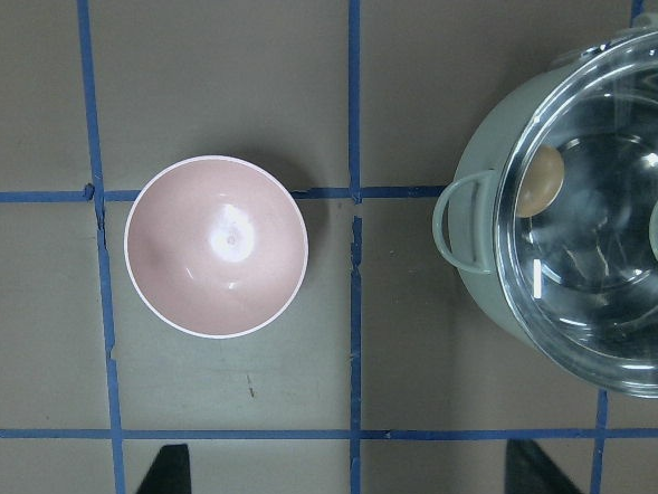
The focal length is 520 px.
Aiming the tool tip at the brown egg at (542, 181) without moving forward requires 17.5cm right and 10.0cm up.
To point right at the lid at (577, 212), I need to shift 22.2cm right and 7.6cm up.
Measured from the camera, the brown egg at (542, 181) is 40.6cm away.
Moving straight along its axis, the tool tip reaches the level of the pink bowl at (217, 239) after 33.5cm.
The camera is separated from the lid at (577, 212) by 44.3cm.
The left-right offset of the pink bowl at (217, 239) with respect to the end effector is 9.4cm left.
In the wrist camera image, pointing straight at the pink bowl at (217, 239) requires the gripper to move up.
